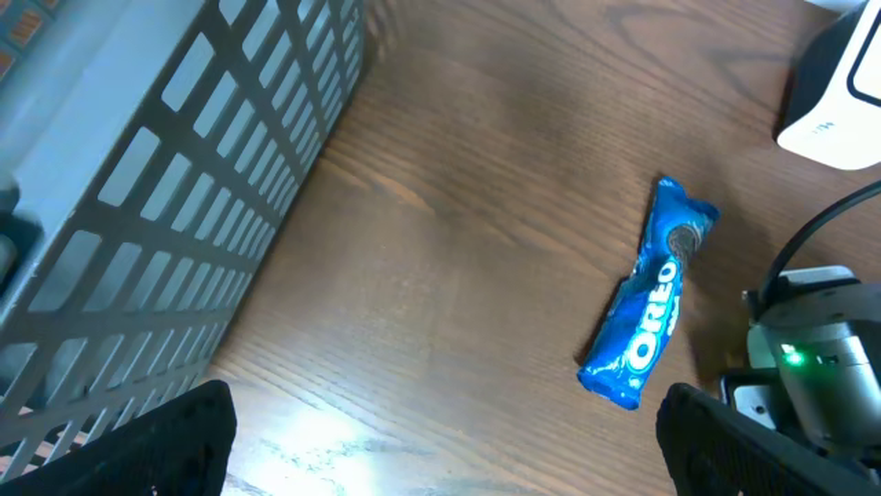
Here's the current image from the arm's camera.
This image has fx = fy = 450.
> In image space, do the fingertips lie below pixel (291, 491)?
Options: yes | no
no
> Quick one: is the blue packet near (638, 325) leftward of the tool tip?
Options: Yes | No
No
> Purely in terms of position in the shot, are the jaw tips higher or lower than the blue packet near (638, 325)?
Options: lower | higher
lower
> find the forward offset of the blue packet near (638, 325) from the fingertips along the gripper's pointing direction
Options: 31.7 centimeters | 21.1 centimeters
21.1 centimeters
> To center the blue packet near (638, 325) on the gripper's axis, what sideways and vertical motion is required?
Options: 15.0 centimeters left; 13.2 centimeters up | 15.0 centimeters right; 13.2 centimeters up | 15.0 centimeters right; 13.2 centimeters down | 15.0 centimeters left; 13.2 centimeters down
15.0 centimeters right; 13.2 centimeters down
